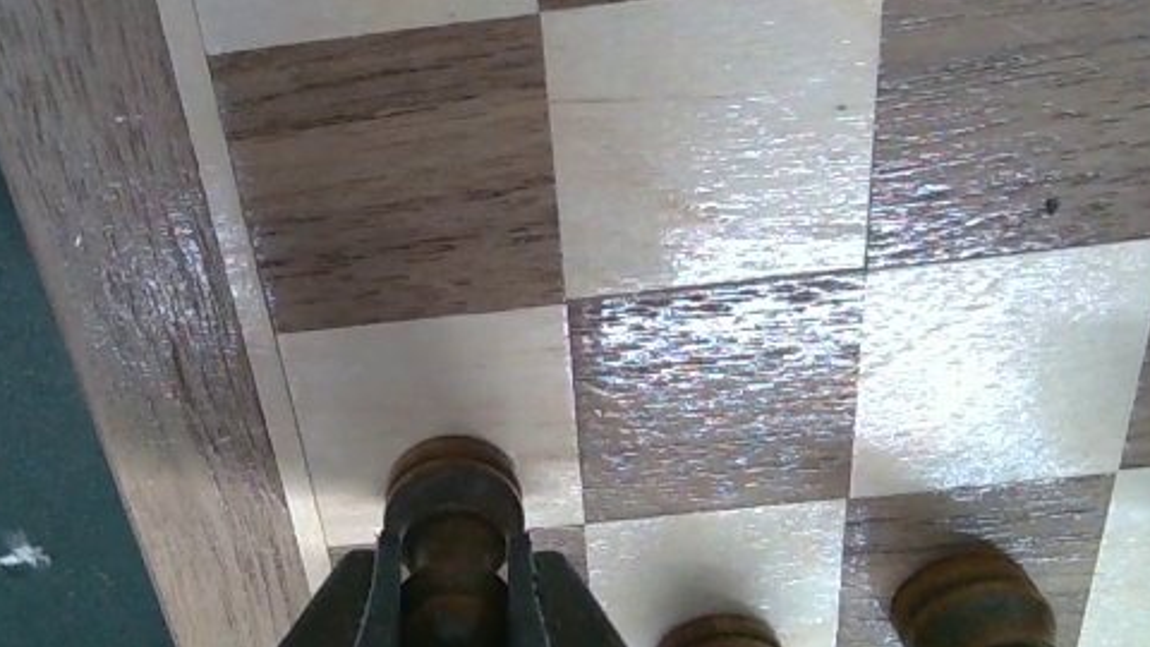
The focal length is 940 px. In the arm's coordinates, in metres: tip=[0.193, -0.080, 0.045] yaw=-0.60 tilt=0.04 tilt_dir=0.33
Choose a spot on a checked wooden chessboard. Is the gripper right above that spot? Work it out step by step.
Checked wooden chessboard: at (691, 104)
Spot straight below the gripper: (456, 599)
Error right in the image ≈ 0.023 m
Error up in the image ≈ 0.048 m
Image right, in the arm's axes = (cos(yaw), sin(yaw)) = (cos(-0.60), sin(-0.60)) = (0.825, -0.565)
Image up, in the arm's axes = (-sin(yaw), cos(yaw)) = (0.565, 0.825)
Move = error right × image right + error up × image up = 0.023 × (0.825, -0.565) + 0.048 × (0.565, 0.825) = (0.046, 0.027) m
Target = tip + move = (0.193, -0.080) + (0.046, 0.027) = (0.239, -0.053) m
Length of the move = √(0.046² + 0.027²) = 0.053 m
Lined up (within 0.02 m)? 0.053 ≥ 0.02, so no
